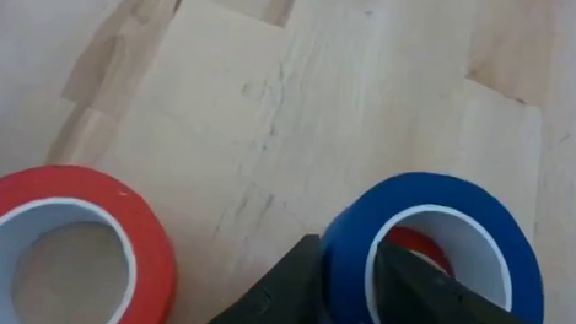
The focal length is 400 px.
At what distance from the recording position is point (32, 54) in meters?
0.154

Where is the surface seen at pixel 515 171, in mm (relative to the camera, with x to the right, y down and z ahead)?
(105, 4, 176)

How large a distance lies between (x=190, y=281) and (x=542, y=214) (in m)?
0.153

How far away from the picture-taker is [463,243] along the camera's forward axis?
0.353 ft

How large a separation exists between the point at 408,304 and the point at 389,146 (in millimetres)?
103

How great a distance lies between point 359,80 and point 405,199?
8.8cm

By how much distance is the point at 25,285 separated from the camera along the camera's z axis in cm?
12.6

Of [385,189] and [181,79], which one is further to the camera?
[181,79]

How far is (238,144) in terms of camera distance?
0.157 m

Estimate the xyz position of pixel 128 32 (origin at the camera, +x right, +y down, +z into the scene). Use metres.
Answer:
(-0.063, -0.051, 0.165)

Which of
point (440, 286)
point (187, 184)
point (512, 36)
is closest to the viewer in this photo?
point (440, 286)

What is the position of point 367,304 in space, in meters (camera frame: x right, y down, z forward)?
(0.019, 0.034, 0.091)

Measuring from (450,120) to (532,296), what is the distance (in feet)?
0.320

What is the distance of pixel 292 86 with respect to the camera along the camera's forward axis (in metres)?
0.171

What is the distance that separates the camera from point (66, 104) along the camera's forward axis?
0.149m

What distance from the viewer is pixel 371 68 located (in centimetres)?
18.2

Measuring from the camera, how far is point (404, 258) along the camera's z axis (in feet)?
0.287

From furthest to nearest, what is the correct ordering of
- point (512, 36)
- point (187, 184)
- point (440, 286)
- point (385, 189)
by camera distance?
point (512, 36) > point (187, 184) > point (385, 189) > point (440, 286)

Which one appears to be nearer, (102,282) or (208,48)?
(102,282)

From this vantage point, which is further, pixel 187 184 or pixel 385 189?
pixel 187 184

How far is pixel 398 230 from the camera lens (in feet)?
0.368

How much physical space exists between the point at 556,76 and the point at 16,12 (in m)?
0.249

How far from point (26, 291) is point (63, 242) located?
0.018 meters
